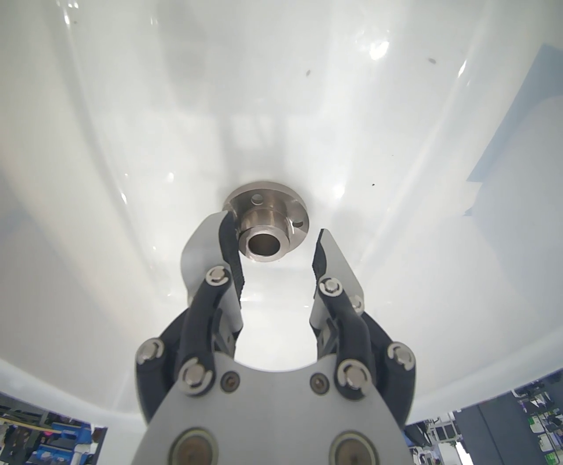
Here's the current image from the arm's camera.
Say whether the metal flanged bushing located at (266, 224) is located less than 9 in from the camera that shot this.
(A) No
(B) Yes

B

Say whether the spot at pixel (209, 105) is located less than 9 in from the camera that shot this.
(A) No
(B) Yes

B

Say whether the spot at pixel (166, 47) is located less than 7 in from the camera that shot this.
(A) Yes
(B) No

A

Say whether the spot at pixel (75, 433) is located less than 50 in from the camera that shot this.
(A) Yes
(B) No

B

Say whether the spot at pixel (224, 168) is located less than 3 in from the camera that shot this.
(A) Yes
(B) No

B

